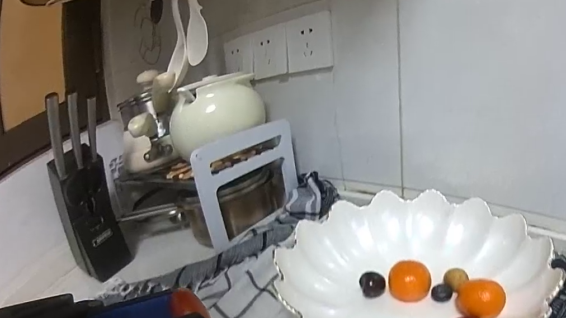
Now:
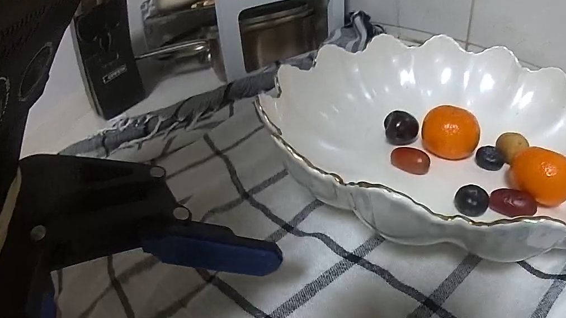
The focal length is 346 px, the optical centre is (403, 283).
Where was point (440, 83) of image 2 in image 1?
[392, 237]
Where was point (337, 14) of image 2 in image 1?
[291, 175]
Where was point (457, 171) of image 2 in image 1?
[420, 309]
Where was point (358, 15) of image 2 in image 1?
[310, 176]
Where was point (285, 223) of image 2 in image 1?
out of view
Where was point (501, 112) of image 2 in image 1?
[441, 248]
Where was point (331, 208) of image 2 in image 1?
out of view
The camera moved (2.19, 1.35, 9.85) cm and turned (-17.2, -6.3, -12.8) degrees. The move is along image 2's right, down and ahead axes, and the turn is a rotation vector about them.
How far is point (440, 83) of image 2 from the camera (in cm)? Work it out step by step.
Same point in image 1: (392, 237)
Lens distortion: too large to triangulate
Depth by eye: about 29.8 cm
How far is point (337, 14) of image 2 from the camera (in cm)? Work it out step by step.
Same point in image 1: (291, 175)
Lens distortion: too large to triangulate
Depth by eye: about 35.9 cm
